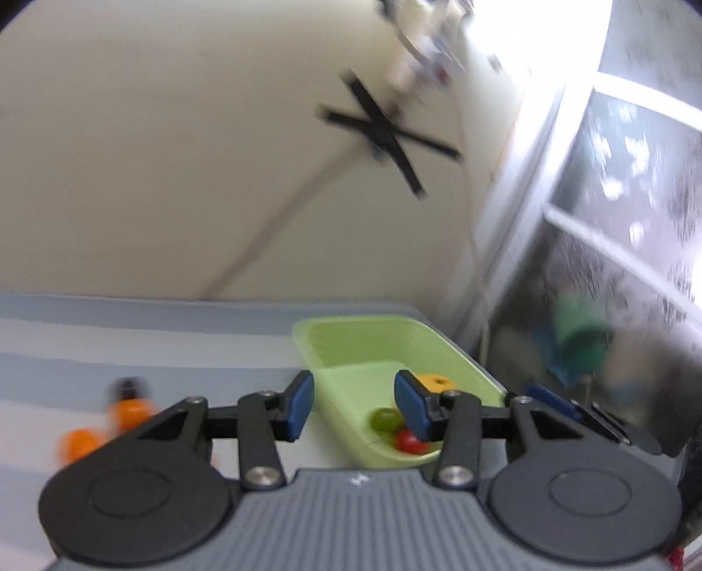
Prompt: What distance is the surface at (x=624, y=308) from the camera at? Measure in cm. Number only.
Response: 37.2

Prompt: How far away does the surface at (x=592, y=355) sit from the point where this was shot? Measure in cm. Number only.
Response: 41.6

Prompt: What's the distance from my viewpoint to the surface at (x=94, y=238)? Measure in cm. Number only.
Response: 27.0

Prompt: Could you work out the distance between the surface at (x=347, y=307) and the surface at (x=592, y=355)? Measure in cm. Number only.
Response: 40.0

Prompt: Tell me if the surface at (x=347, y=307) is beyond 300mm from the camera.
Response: yes

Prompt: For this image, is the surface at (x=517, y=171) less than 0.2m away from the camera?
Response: no

